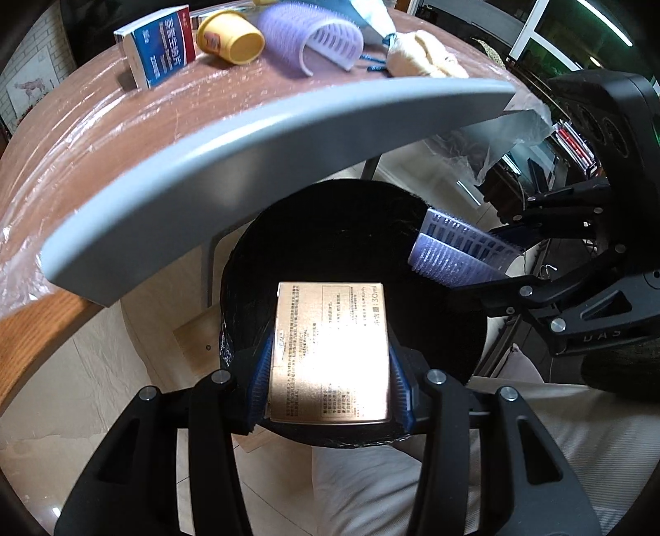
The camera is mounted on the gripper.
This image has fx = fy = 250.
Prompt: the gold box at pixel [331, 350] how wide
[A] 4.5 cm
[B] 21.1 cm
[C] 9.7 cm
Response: [A] 4.5 cm

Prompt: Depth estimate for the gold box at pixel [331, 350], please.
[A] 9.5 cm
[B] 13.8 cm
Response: [A] 9.5 cm

